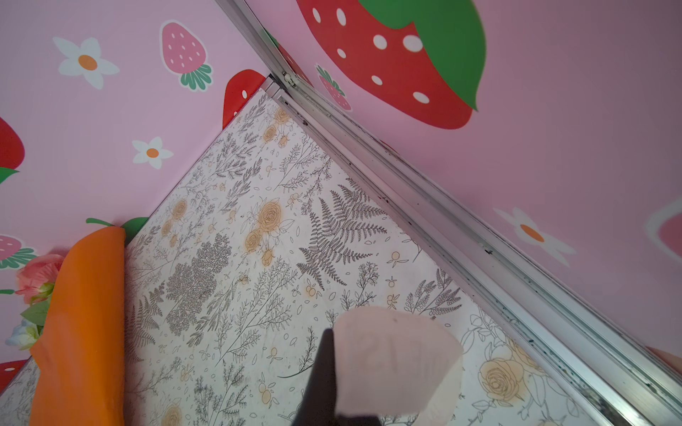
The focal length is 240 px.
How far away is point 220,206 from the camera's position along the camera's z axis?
403mm

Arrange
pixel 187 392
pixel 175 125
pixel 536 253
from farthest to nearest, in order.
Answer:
pixel 175 125 > pixel 187 392 > pixel 536 253

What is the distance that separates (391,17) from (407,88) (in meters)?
0.050

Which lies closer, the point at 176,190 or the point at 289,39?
the point at 289,39

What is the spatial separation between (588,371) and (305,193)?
0.312 meters

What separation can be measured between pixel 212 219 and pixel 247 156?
0.116m

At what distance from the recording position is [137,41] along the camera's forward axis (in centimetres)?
35.1

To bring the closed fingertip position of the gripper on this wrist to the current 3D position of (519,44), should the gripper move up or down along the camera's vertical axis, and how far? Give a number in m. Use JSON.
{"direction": "up", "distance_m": 0.103}

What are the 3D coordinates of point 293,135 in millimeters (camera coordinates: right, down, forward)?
(-69, -107, 379)

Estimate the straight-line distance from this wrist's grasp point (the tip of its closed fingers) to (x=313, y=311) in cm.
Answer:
19.3

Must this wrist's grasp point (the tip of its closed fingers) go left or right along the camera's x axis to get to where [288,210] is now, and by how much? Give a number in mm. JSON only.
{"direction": "left", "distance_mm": 67}

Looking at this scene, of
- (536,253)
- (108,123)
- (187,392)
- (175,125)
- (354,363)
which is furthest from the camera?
(175,125)

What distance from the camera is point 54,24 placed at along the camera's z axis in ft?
0.986

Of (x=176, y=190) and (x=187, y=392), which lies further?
(x=176, y=190)

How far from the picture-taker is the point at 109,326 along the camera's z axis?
368 mm

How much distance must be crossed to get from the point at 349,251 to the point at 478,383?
0.157 metres

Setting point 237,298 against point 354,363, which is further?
point 237,298

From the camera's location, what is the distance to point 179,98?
1.388ft

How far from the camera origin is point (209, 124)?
0.478 metres

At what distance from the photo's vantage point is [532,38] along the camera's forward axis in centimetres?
7.7

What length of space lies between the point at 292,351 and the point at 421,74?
28.0 centimetres

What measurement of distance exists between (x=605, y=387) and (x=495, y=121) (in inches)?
8.42

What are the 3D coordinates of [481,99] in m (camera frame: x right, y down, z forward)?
(0.070, -0.049, 0.116)

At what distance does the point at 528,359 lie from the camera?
0.187 metres

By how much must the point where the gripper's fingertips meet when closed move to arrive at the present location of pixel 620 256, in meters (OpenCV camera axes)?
(0.150, -0.027, 0.031)

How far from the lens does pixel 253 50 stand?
0.445 meters

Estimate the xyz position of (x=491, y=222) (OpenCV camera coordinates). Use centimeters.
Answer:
(15.8, 1.5, 24.5)
